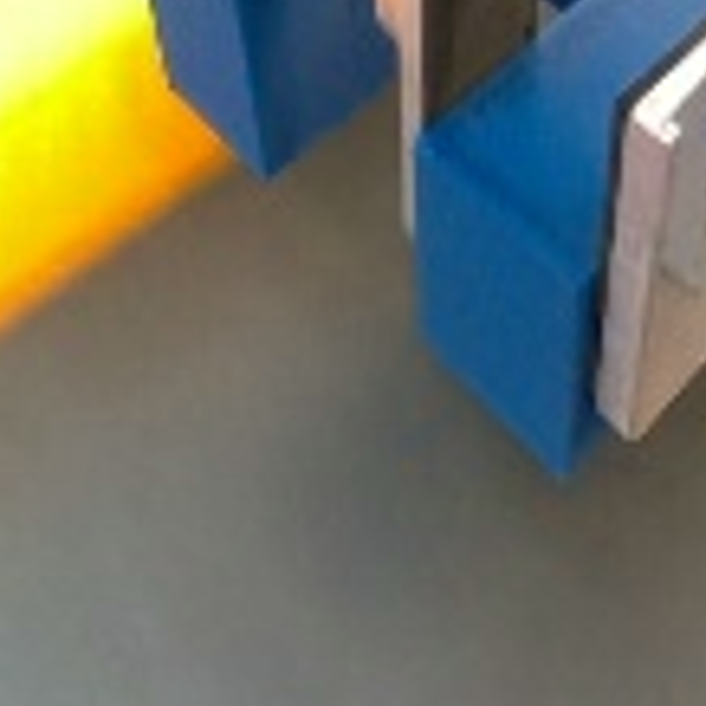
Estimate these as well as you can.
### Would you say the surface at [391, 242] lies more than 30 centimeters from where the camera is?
No.

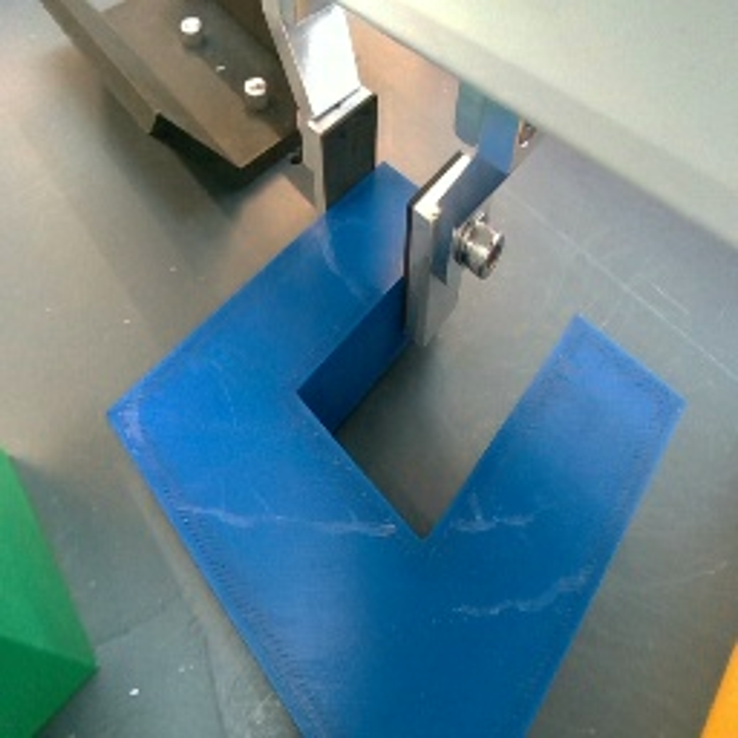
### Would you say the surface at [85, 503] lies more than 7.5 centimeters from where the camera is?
Yes.

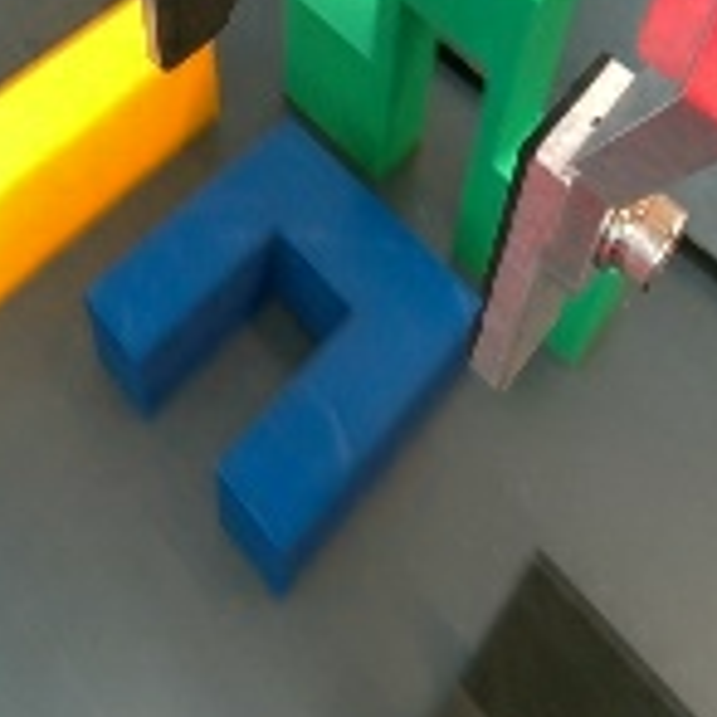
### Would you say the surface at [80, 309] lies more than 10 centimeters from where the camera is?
Yes.

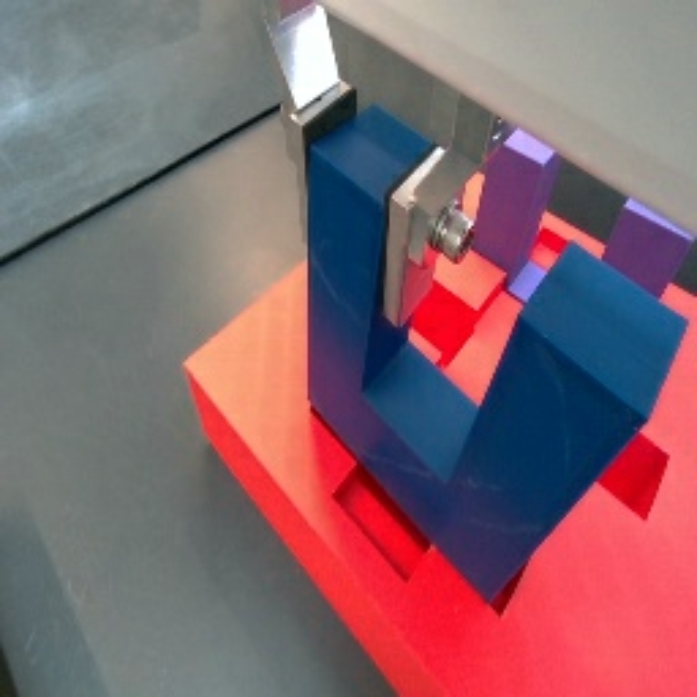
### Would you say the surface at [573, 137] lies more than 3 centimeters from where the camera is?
Yes.

